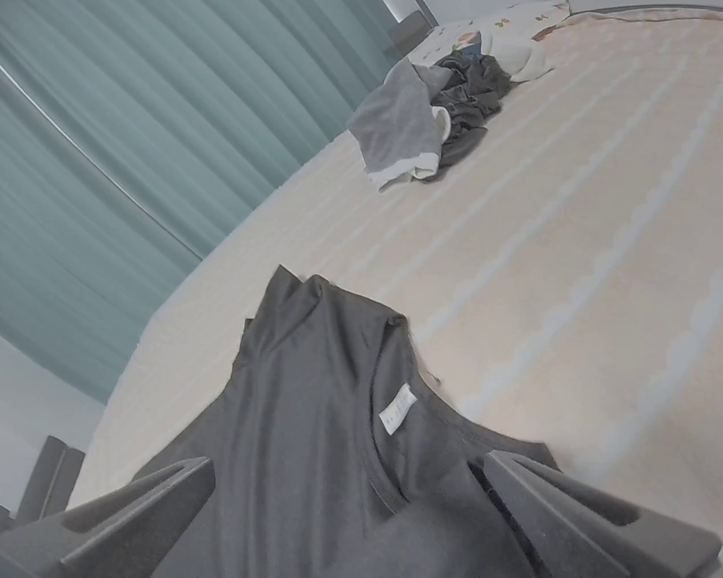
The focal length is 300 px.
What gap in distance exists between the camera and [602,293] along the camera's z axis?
16.6cm

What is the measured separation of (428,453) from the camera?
163mm

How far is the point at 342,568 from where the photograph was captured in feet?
0.422

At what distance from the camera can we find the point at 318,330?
0.322 m

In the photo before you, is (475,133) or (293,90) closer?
(475,133)

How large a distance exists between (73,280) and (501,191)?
222.5cm

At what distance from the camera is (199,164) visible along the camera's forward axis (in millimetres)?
1351

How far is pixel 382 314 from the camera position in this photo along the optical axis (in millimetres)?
264

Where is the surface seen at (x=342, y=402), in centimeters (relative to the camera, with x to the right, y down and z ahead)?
(-1.5, 9.2, 22.9)

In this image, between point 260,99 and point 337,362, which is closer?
point 337,362

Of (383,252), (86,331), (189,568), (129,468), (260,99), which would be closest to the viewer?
(189,568)

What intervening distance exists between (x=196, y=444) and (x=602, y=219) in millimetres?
492

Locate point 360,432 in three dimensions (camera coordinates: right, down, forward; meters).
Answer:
(0.000, 0.103, 0.198)

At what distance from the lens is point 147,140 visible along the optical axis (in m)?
1.207

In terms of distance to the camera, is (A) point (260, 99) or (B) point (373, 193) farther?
(A) point (260, 99)

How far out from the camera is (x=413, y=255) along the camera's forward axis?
31.8 centimetres

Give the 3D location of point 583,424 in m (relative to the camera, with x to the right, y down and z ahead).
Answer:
(0.120, 0.069, 0.127)

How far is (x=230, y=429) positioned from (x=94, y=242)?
5.915 feet

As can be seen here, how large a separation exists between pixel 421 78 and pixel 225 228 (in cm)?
142.3

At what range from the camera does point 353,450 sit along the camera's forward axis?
0.637ft

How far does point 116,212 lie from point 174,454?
161.2 cm

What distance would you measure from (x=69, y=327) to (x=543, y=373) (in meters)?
2.512

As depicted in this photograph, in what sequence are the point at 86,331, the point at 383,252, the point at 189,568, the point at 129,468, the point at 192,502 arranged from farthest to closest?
1. the point at 86,331
2. the point at 129,468
3. the point at 383,252
4. the point at 189,568
5. the point at 192,502
